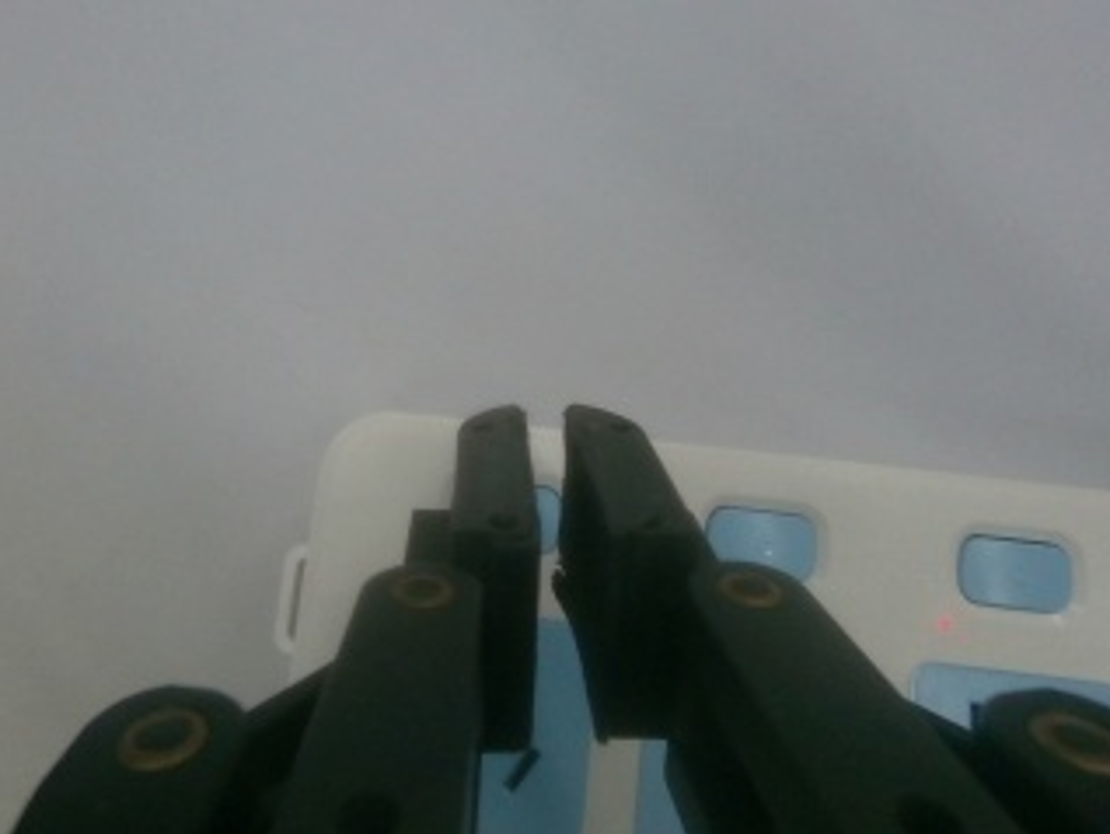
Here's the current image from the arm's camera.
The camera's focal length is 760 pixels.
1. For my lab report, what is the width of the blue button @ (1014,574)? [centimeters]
Maybe 1.1 centimeters.
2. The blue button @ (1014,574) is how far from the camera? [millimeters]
Looks like 124 millimeters.
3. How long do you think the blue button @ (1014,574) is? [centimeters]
Maybe 1.8 centimeters.
